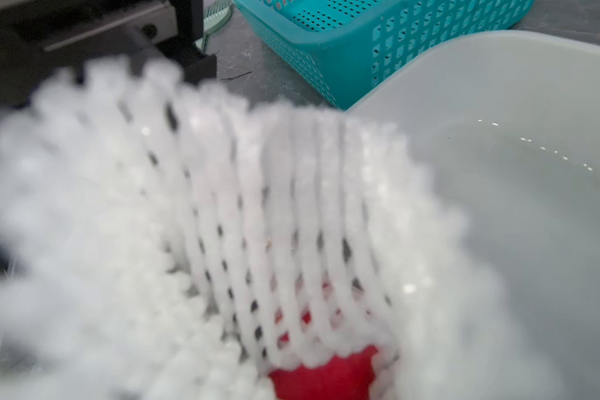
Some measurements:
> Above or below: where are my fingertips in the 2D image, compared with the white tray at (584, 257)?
below
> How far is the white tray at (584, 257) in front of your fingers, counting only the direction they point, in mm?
64
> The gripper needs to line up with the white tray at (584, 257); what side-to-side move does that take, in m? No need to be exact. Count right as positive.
0.16
